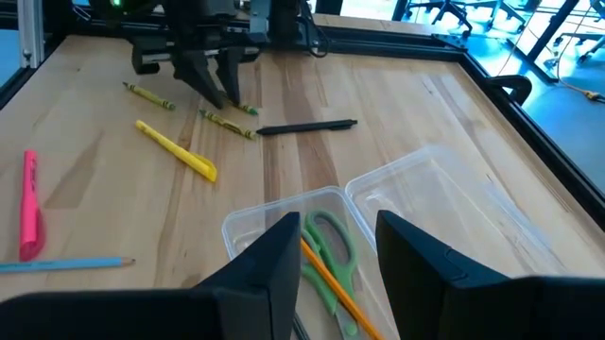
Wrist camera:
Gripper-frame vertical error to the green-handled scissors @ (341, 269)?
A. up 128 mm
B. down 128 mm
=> B
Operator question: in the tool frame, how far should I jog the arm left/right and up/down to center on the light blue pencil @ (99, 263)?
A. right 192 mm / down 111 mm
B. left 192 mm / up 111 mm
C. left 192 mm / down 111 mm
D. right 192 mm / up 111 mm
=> C
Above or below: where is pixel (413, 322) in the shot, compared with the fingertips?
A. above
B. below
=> B
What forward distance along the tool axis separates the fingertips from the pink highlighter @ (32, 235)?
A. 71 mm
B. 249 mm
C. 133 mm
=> C
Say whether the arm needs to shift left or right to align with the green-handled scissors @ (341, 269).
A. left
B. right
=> B
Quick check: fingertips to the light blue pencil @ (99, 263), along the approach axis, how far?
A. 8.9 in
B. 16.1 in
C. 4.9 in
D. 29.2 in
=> C
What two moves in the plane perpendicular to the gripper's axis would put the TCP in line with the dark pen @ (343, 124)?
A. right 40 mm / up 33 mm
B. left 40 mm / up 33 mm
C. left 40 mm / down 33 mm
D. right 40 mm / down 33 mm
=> D
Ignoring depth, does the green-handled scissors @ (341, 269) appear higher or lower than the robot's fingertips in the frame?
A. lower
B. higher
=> A
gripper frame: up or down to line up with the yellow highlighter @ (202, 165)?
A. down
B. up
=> A
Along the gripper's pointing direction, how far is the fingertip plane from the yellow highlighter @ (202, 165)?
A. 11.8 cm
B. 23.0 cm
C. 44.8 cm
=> B
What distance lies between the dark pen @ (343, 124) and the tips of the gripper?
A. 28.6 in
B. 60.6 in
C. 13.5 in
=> C
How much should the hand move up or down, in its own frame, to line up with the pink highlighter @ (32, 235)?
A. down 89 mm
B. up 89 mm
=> A
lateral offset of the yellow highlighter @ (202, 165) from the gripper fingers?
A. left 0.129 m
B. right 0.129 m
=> A
